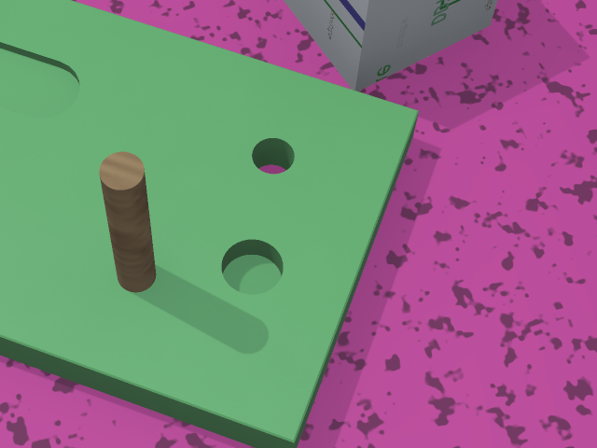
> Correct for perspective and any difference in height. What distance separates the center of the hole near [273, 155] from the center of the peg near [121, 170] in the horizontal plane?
6 cm
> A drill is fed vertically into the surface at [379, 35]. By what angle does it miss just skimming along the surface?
0°
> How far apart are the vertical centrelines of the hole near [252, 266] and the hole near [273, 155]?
4 cm
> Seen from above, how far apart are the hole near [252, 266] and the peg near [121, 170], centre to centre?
3 cm
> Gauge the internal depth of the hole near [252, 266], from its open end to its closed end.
1 cm
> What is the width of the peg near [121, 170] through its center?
1 cm
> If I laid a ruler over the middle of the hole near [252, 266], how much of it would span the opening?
2 cm
